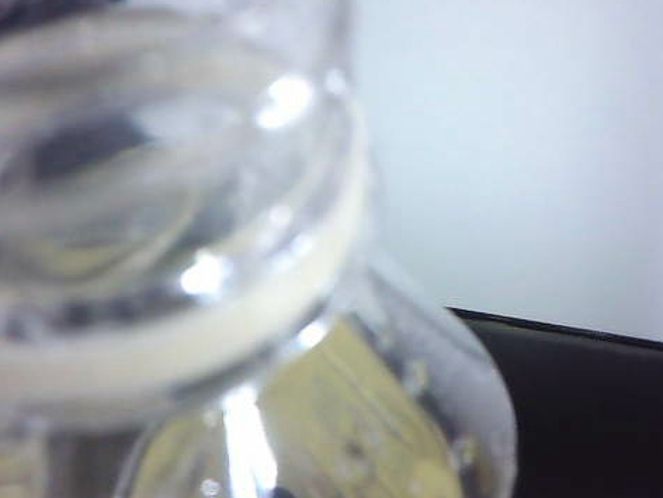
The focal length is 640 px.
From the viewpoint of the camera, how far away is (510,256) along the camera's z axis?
0.34 meters

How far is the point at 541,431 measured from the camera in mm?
209

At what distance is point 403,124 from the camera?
13.96 inches

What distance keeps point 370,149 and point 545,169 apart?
0.10 metres

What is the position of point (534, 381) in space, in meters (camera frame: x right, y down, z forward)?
(0.067, 0.044, 0.212)

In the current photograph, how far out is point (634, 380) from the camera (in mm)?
211

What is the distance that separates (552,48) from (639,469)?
244 mm

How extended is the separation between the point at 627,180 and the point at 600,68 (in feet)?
0.22

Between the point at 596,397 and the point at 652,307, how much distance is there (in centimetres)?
14.9

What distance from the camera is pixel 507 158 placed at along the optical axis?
0.35 metres

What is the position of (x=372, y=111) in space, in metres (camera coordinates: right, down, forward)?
(0.023, -0.077, 0.355)

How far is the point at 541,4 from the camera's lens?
1.203 feet

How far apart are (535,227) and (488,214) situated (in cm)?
2.6

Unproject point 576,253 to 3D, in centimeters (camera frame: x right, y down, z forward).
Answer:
(13.1, 0.3, 34.1)

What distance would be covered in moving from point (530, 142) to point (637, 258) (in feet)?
0.28

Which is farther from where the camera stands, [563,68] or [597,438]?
[563,68]

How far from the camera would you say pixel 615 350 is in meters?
0.21

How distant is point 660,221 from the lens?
344 mm

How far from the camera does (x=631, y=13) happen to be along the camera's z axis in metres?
0.36

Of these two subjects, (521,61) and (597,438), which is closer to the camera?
(597,438)

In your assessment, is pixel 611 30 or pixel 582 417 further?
pixel 611 30
